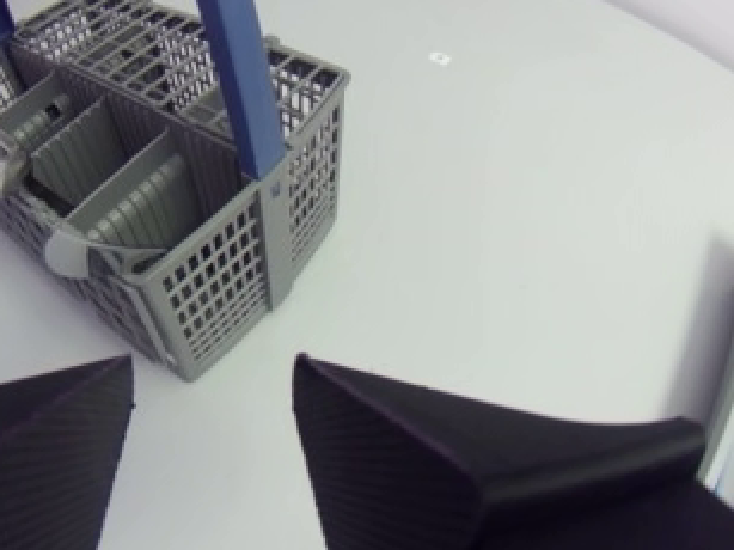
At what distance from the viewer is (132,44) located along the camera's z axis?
0.875 ft

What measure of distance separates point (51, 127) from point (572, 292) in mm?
344

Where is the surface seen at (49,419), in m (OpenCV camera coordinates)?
(-0.047, 0.024, 0.071)

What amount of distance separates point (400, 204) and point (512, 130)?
0.127 meters

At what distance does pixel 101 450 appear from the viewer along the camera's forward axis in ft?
0.334

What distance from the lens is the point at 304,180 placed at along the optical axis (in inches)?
10.66

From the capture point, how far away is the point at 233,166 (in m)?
0.235

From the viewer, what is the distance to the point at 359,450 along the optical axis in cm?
9.2

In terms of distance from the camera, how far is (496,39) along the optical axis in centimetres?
48.8

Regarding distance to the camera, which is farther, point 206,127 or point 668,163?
point 668,163

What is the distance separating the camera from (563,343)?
1.057 feet

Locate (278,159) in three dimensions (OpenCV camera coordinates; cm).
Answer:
(-3.6, -4.8, 21.7)

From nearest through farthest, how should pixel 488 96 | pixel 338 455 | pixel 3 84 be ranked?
pixel 338 455, pixel 3 84, pixel 488 96

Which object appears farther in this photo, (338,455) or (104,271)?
(104,271)

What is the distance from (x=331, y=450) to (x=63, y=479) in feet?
0.171

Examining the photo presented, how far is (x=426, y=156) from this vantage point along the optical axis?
0.394m

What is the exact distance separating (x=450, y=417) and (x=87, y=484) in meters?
0.070

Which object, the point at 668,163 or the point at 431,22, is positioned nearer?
the point at 668,163

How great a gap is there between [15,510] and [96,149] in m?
0.253

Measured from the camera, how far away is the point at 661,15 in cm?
54.9

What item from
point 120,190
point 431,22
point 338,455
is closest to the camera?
point 338,455

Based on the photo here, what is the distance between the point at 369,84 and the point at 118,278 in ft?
0.986

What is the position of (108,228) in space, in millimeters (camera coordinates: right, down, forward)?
(-118, -21, 228)
